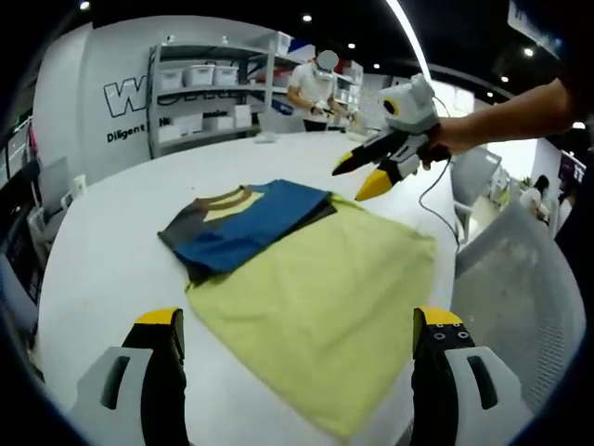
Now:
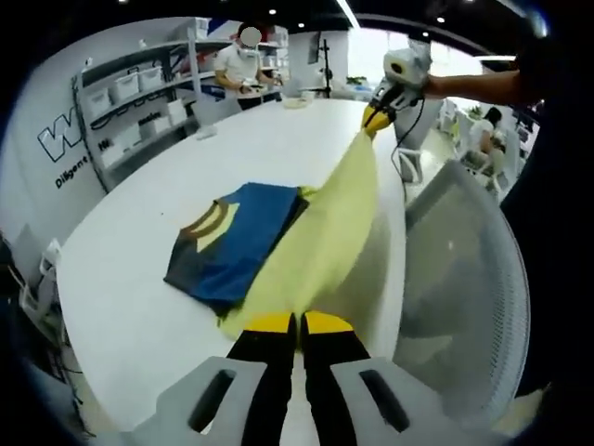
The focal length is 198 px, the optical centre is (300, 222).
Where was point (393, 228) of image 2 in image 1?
[441, 268]
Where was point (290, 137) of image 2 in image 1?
hidden
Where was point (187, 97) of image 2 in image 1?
[256, 106]
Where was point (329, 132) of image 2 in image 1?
hidden
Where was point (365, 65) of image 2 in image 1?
hidden
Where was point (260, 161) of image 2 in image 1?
[311, 171]
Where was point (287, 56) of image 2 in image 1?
[359, 93]
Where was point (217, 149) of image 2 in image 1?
[271, 152]
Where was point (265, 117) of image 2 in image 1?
[326, 141]
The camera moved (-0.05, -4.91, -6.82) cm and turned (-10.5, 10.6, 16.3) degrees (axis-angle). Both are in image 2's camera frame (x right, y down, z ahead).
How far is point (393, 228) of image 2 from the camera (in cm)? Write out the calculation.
Match in image 1: (441, 268)
Lens distortion: too large to triangulate
Depth by eye ~ 37.5 cm
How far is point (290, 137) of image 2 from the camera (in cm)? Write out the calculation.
Match in image 1: hidden, so can't triangulate
Depth by eye ~ 79.7 cm
